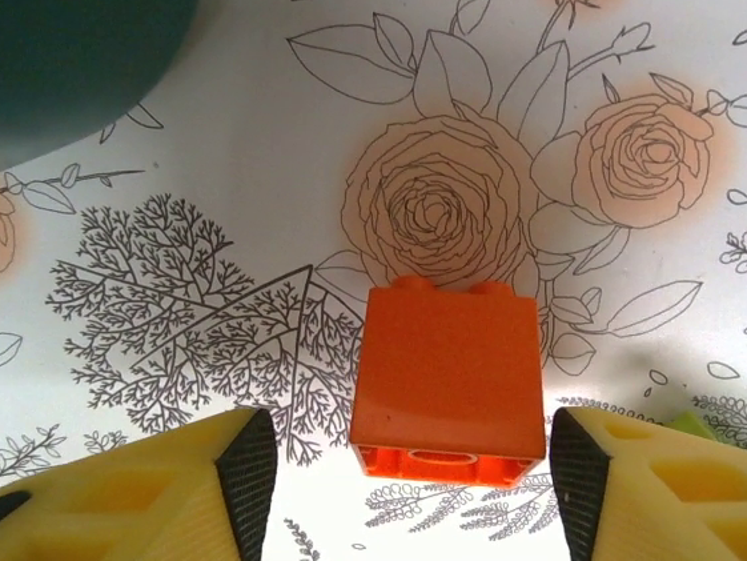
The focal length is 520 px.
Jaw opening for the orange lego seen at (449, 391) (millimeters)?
Probably around 30 millimeters.
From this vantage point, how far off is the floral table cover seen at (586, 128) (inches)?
It's roughly 4 inches from the lens.
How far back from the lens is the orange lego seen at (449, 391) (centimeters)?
The camera is 8 centimeters from the orange lego seen at (449, 391).
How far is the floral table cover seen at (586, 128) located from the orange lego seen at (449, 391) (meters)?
Roughly 0.06 meters in a straight line.
